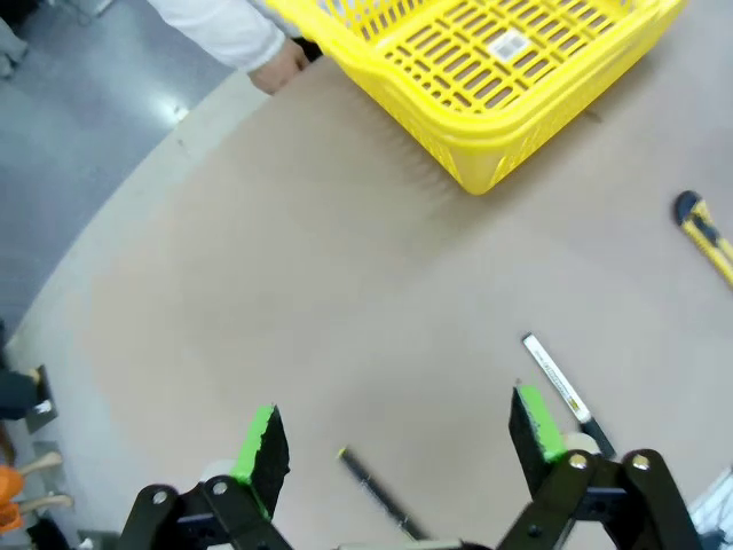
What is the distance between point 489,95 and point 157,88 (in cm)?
188.6

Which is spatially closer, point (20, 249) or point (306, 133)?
point (306, 133)

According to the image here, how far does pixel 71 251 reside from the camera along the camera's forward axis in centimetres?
162.4

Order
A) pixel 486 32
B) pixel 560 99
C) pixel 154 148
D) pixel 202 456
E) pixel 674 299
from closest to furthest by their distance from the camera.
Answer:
pixel 560 99 → pixel 674 299 → pixel 486 32 → pixel 202 456 → pixel 154 148

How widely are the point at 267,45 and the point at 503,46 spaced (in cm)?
30.0

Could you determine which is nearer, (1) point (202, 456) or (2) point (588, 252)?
(2) point (588, 252)

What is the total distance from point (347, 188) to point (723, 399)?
411mm

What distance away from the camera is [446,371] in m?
0.339

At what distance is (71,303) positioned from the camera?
1587 mm

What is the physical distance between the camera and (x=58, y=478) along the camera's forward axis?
152.4 cm

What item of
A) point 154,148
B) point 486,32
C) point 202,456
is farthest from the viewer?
point 154,148

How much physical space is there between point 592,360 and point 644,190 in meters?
0.161

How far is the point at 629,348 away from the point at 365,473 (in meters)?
0.254

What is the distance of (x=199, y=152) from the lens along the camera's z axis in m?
1.499

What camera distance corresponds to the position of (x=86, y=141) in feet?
5.566

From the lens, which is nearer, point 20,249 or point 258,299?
point 258,299

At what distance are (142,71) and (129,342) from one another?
6.397ft

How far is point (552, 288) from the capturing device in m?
0.325

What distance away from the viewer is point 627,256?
0.312 meters

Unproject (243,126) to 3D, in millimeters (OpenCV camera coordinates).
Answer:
(-139, -181, 403)

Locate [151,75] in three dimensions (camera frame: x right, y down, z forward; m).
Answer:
(-1.099, -1.092, 1.644)

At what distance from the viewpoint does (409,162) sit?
360 millimetres

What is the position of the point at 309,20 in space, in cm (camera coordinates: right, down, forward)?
(-3.2, -13.9, 17.6)
